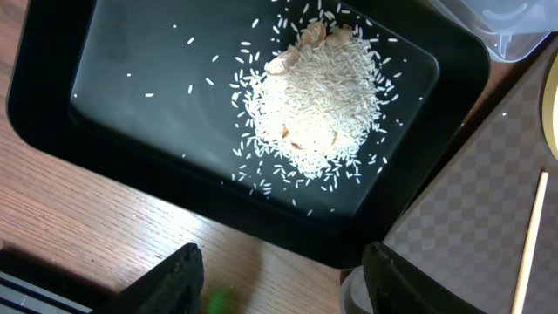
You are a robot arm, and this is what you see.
### In the eye-in-hand camera, how far vertically is the black tray at [104, 104] from the gripper's approach line, in m? Answer in JSON. Count up as positive.
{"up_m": 0.014}

### How far must the end effector move forward until its tips are level with the rice at [314, 96], in m? Answer in JSON.
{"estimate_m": 0.138}

### For the fingers to point straight at the rice at [314, 96], how much horizontal and vertical travel is needed, in m? Answer in JSON. Use signs: + is left and up.
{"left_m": -0.025, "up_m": 0.020}

